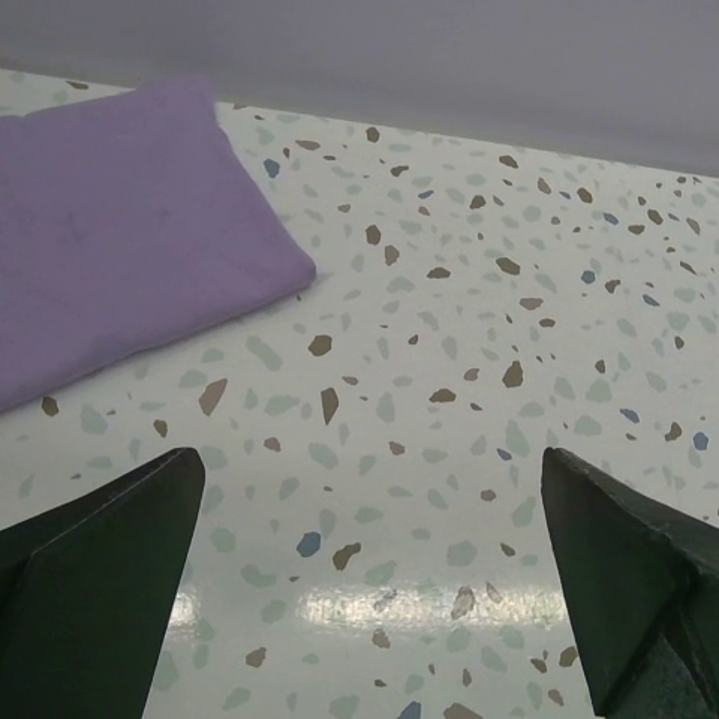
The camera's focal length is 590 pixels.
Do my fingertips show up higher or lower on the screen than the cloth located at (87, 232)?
lower

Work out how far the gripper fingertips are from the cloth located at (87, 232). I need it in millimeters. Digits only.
327

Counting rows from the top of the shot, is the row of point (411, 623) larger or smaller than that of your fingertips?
larger

